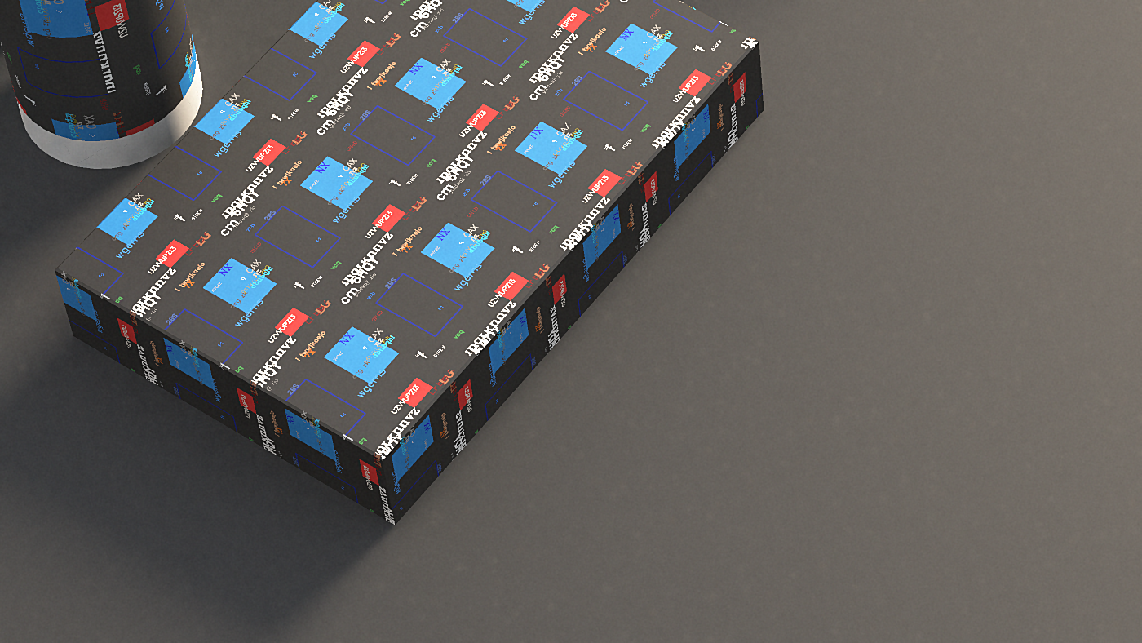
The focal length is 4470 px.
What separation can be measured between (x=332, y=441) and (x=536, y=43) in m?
0.166

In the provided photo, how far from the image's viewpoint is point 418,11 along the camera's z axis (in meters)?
1.494

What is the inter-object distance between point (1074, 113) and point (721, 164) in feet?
0.392

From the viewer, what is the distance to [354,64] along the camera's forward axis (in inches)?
58.35

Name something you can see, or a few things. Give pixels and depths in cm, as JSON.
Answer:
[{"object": "box", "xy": [406, 219], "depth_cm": 144.1}]

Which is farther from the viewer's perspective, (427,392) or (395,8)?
(395,8)

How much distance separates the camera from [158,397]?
145.3 centimetres

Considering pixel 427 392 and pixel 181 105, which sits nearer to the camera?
pixel 427 392

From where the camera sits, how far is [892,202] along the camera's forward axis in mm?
1477

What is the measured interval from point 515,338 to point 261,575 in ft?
0.364

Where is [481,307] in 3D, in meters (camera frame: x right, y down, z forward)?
(-0.028, -0.005, 1.418)

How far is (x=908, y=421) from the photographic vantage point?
1.424 metres

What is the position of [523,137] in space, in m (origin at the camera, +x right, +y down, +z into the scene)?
(-0.016, -0.060, 1.458)

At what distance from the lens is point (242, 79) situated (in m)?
1.482

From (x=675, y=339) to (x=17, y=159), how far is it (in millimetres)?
240

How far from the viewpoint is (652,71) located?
147.0cm

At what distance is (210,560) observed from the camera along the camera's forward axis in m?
1.413
